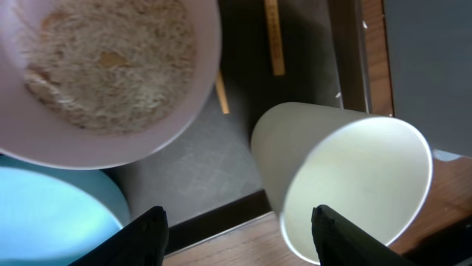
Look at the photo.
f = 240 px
Query: If the image centre were the origin and the x-axis pointed right, would the rice's x value be negative or positive? Answer in JSON.
Result: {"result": "negative"}
Query: Should someone who says the rice appears left of the gripper in the wrist camera view be corrected? Answer in JSON.
Result: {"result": "no"}
